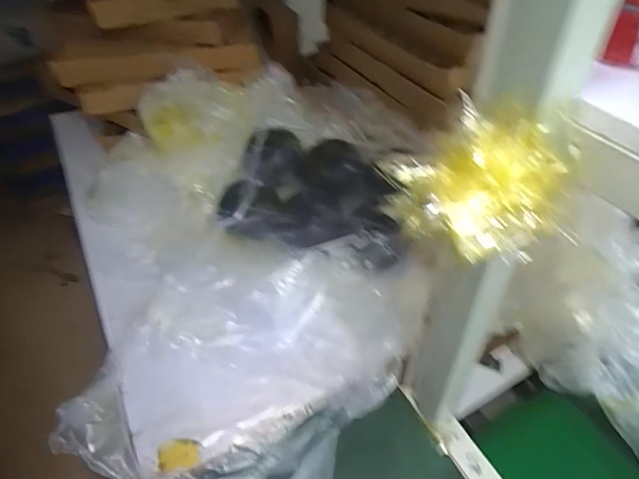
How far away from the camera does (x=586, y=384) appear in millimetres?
688

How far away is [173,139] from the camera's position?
99.1cm

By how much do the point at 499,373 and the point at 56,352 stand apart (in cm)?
200.0

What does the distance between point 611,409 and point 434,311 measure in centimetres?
37.6

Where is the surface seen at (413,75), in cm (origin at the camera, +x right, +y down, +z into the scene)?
(22.6, -39.1, 103.0)

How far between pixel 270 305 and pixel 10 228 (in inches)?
65.04

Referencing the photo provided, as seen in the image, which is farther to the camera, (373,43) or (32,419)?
(32,419)

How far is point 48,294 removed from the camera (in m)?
1.985

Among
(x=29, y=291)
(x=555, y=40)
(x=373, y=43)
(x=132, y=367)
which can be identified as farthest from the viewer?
(x=29, y=291)

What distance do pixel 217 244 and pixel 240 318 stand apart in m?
0.154

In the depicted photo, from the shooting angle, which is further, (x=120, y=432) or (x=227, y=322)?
(x=227, y=322)

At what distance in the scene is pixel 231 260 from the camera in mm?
788

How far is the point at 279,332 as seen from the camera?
2.437 ft

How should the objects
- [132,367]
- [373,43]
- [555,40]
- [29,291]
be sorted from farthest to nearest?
[29,291], [373,43], [132,367], [555,40]

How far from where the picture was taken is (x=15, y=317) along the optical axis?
2.003 m

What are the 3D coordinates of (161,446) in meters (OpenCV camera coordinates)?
(-0.223, 0.293, 0.624)

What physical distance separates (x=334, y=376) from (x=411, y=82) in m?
0.722

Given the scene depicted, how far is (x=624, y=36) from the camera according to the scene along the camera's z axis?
0.319 m

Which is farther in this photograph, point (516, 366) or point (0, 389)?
point (0, 389)

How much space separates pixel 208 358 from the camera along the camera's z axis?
28.51 inches

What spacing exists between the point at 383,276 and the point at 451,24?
54.5cm

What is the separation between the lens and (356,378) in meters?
0.680

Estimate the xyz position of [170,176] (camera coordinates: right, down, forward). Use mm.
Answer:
(-329, -139, 975)
